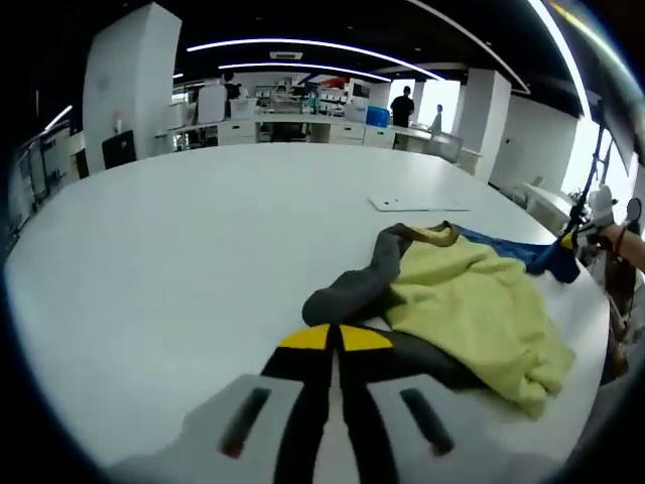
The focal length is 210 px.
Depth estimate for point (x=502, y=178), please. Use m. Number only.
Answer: 3.744
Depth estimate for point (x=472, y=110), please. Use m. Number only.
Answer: 3.103
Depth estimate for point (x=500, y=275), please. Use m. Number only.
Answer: 0.257
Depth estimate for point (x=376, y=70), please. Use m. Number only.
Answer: 5.551
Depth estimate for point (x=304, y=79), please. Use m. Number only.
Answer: 5.428
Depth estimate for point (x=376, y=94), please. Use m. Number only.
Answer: 6.109
